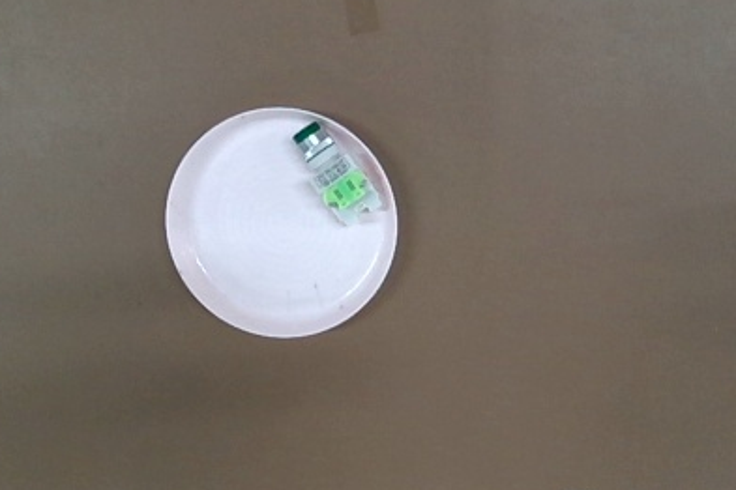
Looking at the picture, what's the actual width of the plate at x=264, y=257, in centimetres? Roughly is fine. Spell it out. eighteen centimetres
How far away from the viewer does the plate at x=264, y=257 sit, in centimetres? Roughly is fine. Spell it out. fifty-nine centimetres
